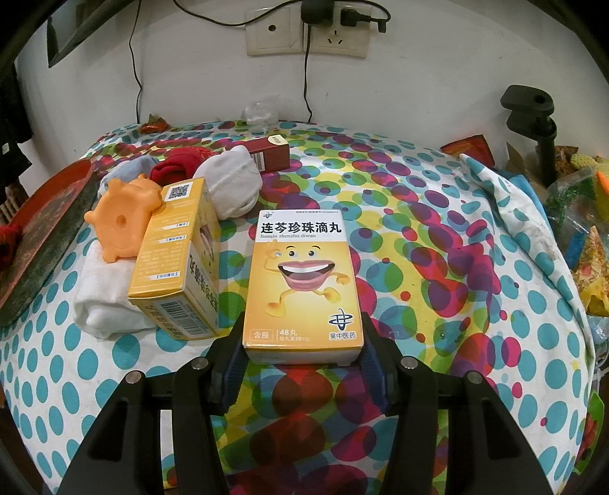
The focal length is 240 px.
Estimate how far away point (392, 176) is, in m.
0.20
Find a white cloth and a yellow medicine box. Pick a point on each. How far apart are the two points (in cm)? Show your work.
White cloth: pixel (231, 174), depth ≈ 13.3 cm
Yellow medicine box: pixel (303, 316), depth ≈ 9.4 cm
Offset across the image ≈ 8.8 cm
Depth offset = 13.3 − 9.4 = 3.9 cm
Total distance = √(offset across the image² + depth offset²) = √(8.8² + 3.9²) = 9.6 cm
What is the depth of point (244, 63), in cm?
23.2
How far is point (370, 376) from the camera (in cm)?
8.0
